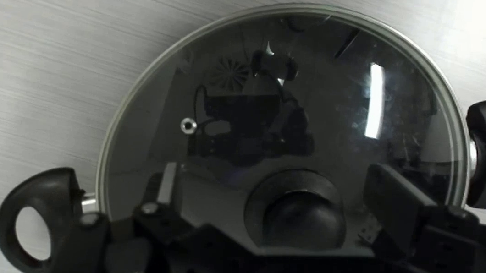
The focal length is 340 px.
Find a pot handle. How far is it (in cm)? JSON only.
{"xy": [52, 217], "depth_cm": 22.4}
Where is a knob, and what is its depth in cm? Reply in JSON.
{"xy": [305, 222], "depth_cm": 17.2}
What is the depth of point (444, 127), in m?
0.210
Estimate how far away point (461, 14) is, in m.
0.317
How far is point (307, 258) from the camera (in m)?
0.097
